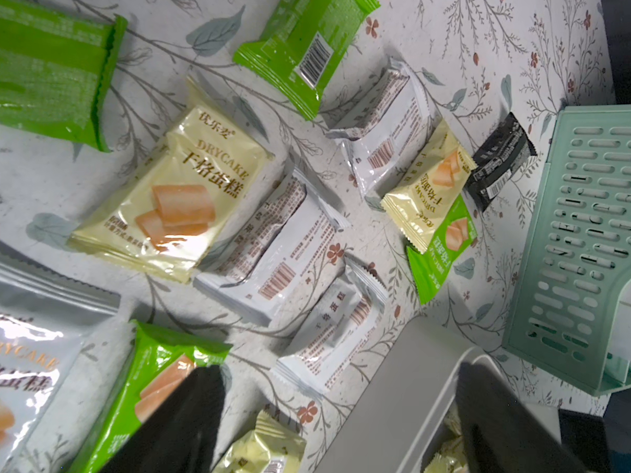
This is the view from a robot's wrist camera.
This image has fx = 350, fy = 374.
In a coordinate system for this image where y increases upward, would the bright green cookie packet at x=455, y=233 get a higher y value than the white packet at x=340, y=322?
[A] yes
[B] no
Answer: A
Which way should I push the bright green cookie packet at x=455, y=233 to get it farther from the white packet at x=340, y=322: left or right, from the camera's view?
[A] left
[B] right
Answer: B
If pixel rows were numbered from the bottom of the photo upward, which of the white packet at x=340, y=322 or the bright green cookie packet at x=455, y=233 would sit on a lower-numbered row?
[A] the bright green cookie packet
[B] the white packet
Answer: B
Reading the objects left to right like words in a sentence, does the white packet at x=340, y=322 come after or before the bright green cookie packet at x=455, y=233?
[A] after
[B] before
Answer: B
